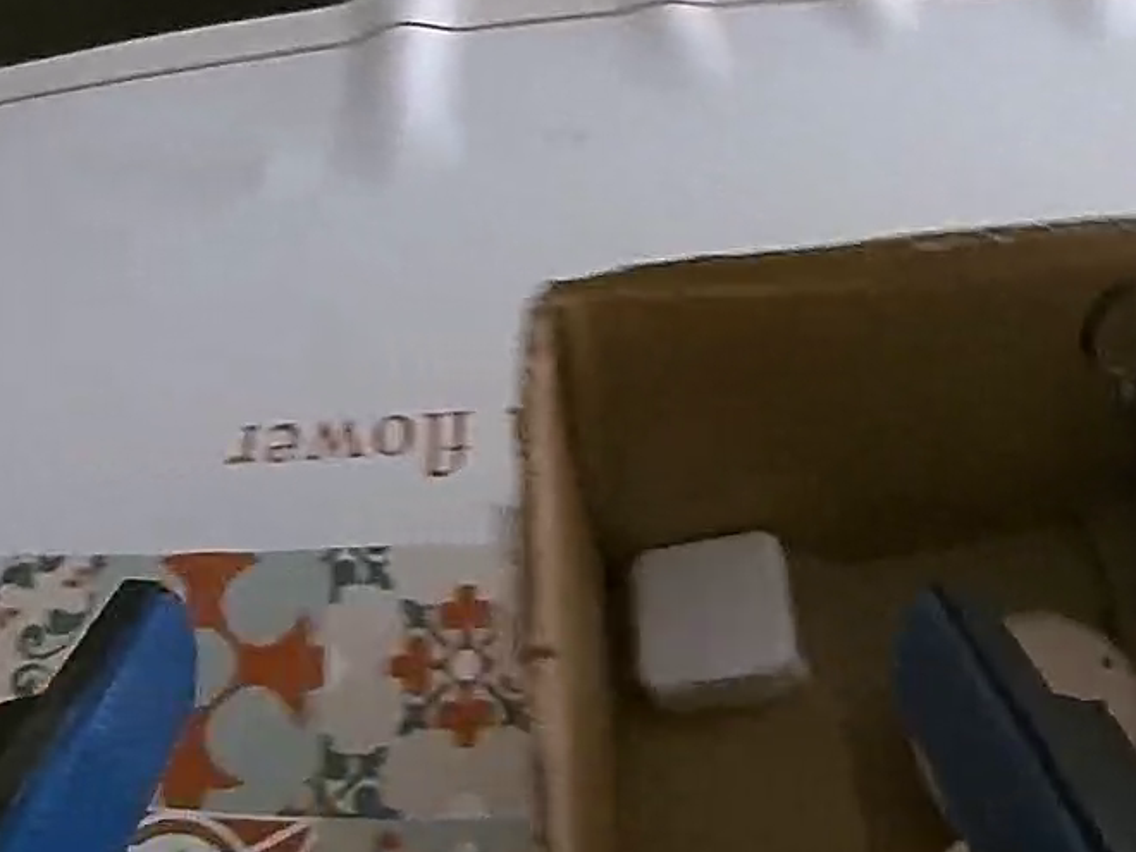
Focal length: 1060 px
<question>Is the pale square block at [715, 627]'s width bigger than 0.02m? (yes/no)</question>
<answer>yes</answer>
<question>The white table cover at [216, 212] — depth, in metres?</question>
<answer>0.453m</answer>
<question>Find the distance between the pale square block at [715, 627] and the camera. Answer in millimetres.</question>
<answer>280mm</answer>
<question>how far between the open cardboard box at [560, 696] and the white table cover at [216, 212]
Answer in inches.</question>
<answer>13.4in</answer>
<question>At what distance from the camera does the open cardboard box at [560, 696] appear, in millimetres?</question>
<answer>168mm</answer>
